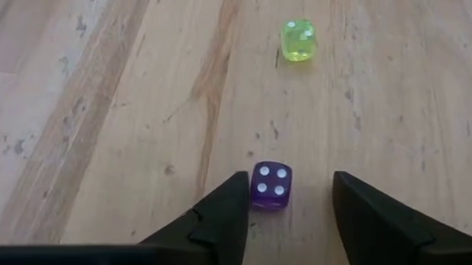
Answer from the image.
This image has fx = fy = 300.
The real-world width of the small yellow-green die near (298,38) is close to 1.5 centimetres.
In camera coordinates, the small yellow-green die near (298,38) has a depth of 12.8 centimetres.
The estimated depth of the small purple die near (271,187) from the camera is 10.3 centimetres.
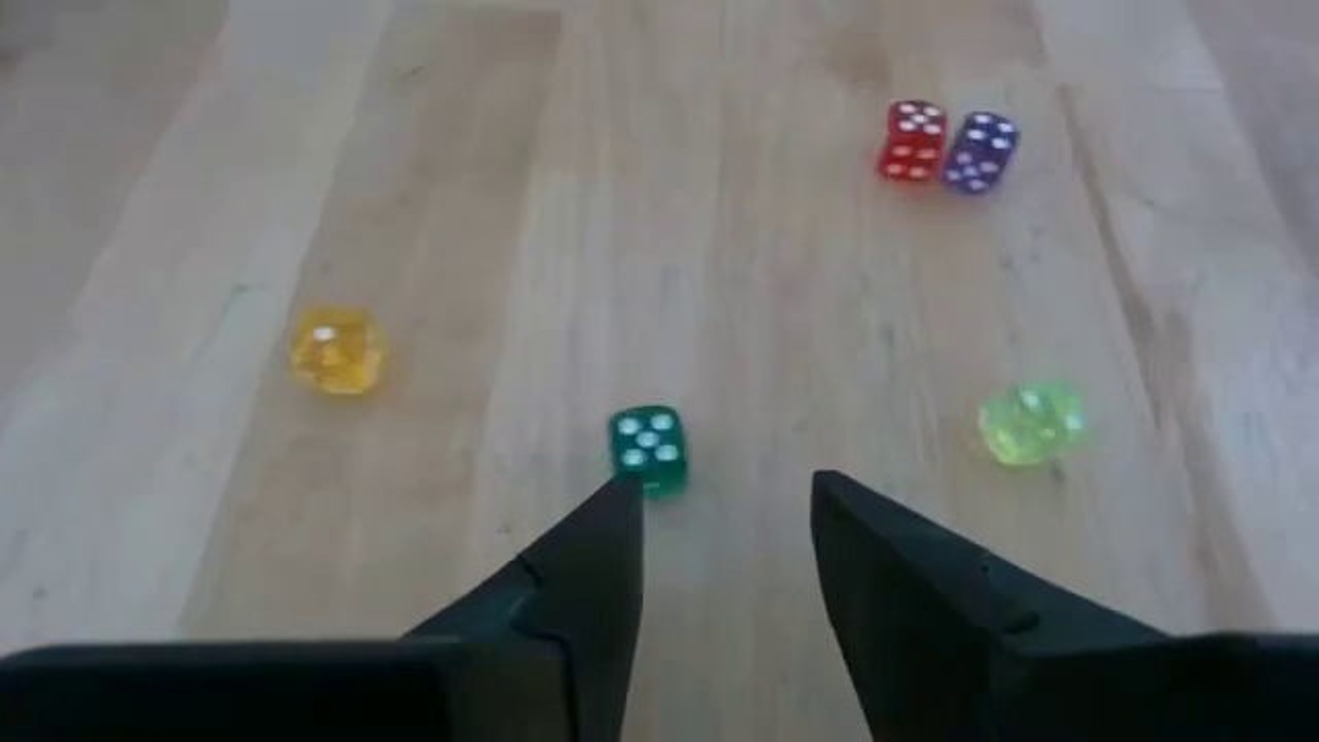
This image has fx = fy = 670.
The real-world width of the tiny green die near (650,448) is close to 1.4 centimetres.
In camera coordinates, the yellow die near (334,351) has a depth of 12.9 centimetres.
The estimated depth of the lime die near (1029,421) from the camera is 12.5 centimetres.
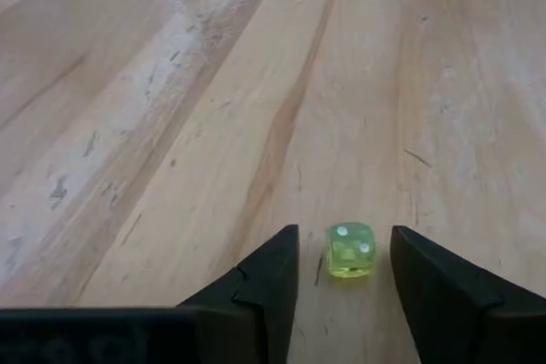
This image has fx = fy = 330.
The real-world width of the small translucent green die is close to 1.5 centimetres.
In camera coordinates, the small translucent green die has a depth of 10.1 centimetres.
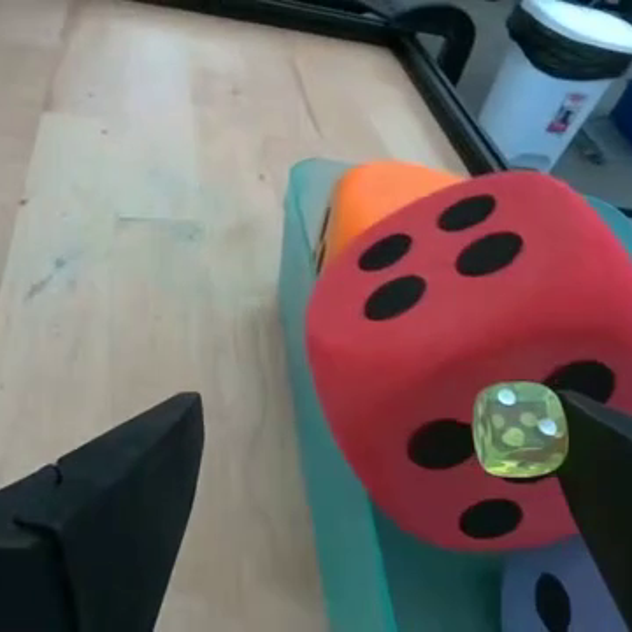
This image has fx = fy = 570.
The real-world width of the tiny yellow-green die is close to 1.6 centimetres.
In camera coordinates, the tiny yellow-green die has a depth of 10.0 centimetres.
